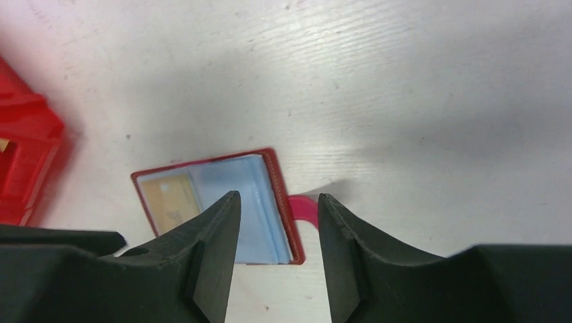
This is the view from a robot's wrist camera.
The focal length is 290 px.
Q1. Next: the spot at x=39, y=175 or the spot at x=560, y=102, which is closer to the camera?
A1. The spot at x=560, y=102.

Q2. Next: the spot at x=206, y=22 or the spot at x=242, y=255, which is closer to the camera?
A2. The spot at x=206, y=22.

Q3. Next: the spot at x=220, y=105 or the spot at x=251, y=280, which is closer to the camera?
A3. The spot at x=220, y=105.

